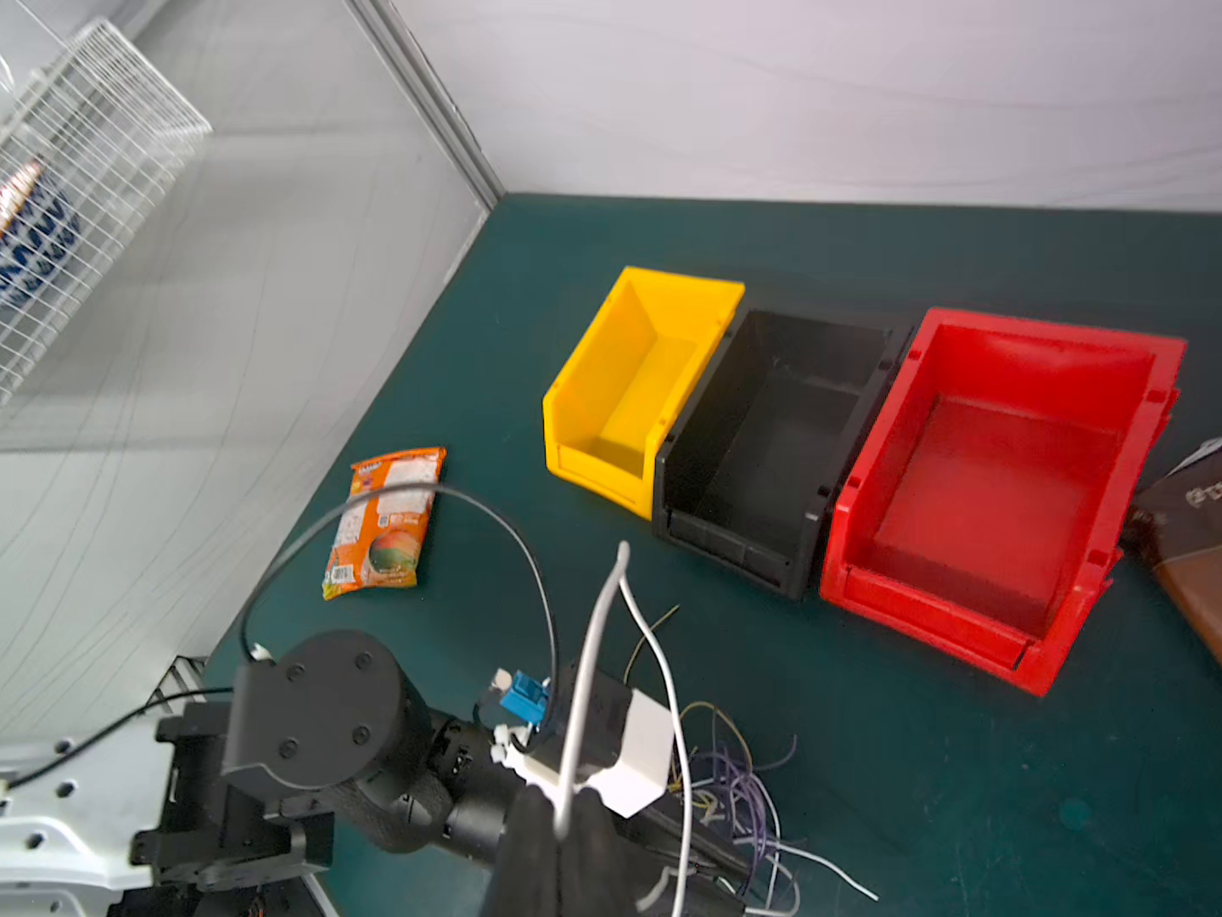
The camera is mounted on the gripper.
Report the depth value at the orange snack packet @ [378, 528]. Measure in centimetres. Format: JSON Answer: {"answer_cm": 60.8}
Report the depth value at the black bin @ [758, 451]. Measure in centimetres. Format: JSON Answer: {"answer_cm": 46.8}
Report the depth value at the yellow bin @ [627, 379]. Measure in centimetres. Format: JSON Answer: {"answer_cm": 54.7}
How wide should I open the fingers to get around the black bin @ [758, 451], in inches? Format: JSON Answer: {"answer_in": 4.7}
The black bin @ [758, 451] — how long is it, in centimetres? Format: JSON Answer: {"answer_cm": 18.1}
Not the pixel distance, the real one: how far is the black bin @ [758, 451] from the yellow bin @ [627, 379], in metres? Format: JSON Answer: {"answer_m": 0.142}
